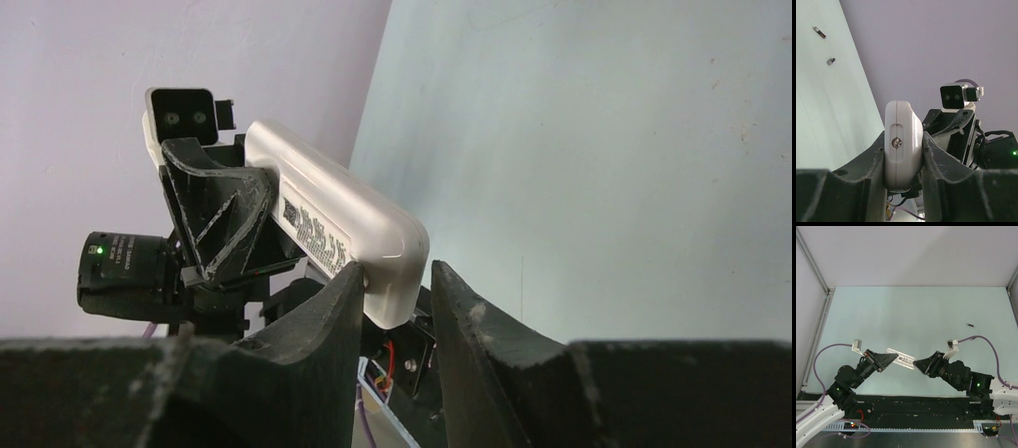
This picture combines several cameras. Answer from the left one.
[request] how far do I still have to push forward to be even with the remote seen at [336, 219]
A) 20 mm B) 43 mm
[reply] A
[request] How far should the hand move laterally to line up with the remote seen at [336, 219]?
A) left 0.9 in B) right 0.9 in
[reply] A
